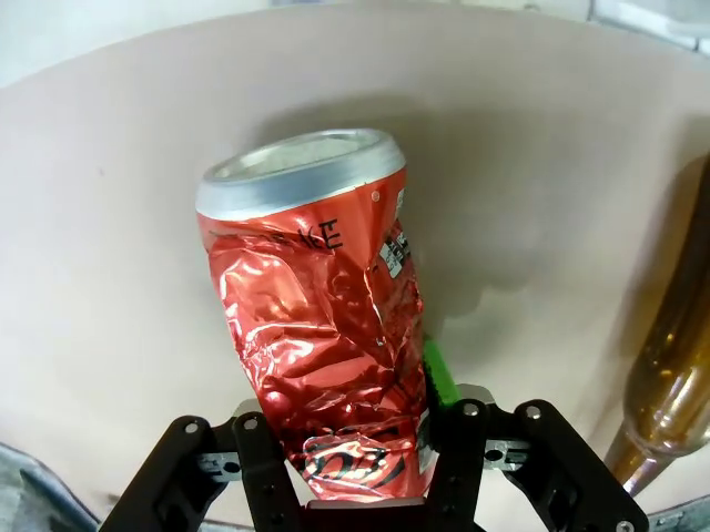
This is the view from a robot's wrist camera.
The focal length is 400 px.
Is there a crushed red can in view? Yes
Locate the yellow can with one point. I can't answer that: there isn't a yellow can in the photo.
In terms of distance from the camera, does pixel [114, 247] exceed pixel [265, 184]? Yes
What depth would a depth sensor at the camera report for pixel [655, 401] in m? 0.121 m
